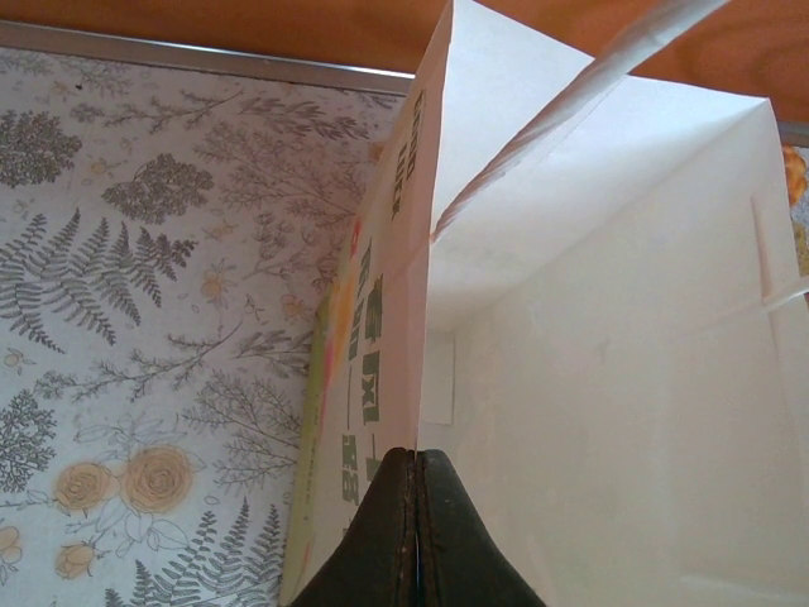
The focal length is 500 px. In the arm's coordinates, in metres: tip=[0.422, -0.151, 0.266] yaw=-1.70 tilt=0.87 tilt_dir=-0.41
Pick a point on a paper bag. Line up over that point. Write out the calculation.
Paper bag: at (597, 338)
Going straight down, the gripper lands at: (290, 485)
Offset right in the picture ≈ 0.119 m
Offset up in the picture ≈ 0.063 m
Picture right, in the arm's axes = (cos(yaw), sin(yaw)) = (cos(-1.70), sin(-1.70)) = (-0.129, -0.992)
Picture up, in the arm's axes = (-sin(yaw), cos(yaw)) = (0.992, -0.129)
Move = offset right · picture right + offset up · picture up = 0.119 · (-0.129, -0.992) + 0.063 · (0.992, -0.129) = (0.047, -0.126) m
Target = tip + move = (0.422, -0.151) + (0.047, -0.126) = (0.469, -0.277) m
Distance to move = √(0.047² + (-0.126)²) = 0.134 m
Lined up before the move (within 0.02 m)? 0.134 ≥ 0.02, so no
